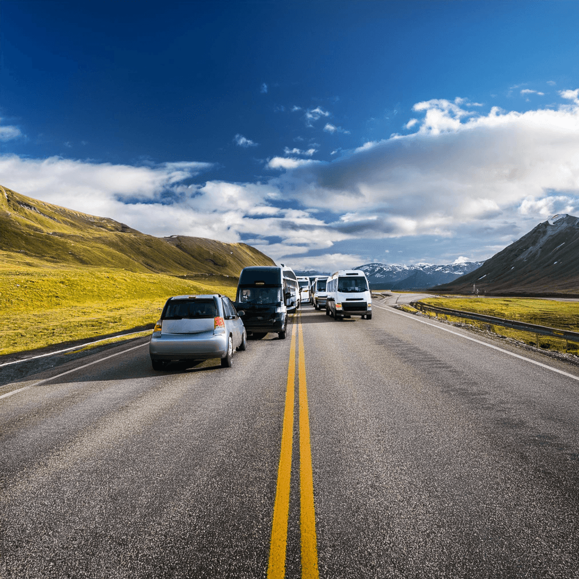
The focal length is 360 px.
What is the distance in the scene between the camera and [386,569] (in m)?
2.35

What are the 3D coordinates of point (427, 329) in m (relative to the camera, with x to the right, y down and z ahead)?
(6.00, 1.74, 15.50)

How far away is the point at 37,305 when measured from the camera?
32.6 metres

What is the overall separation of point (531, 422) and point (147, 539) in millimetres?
4808

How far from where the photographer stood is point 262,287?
15.0 meters

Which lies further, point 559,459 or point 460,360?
point 460,360

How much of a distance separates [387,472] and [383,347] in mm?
7905

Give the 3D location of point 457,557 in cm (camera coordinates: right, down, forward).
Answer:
(116, 185, 246)

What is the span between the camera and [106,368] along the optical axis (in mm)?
9055

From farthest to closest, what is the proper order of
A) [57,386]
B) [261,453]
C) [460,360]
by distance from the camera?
[460,360]
[57,386]
[261,453]

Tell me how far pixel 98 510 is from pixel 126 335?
1424cm

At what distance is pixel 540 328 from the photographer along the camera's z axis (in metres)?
11.3

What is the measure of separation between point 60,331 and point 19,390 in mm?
12261

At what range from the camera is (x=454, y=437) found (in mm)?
4379

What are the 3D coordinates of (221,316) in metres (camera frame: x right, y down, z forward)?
(-1.68, 0.66, 8.75)

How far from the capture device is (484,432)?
178 inches

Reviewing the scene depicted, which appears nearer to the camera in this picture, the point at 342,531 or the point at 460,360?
the point at 342,531

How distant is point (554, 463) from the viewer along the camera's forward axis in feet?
12.1

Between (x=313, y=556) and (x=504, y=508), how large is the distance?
172 cm

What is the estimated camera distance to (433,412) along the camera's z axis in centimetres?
530

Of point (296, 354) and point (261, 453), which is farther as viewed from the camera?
point (296, 354)

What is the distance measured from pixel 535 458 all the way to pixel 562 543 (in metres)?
1.41

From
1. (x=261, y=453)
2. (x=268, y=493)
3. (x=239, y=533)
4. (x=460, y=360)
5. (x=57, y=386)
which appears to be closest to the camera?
(x=239, y=533)
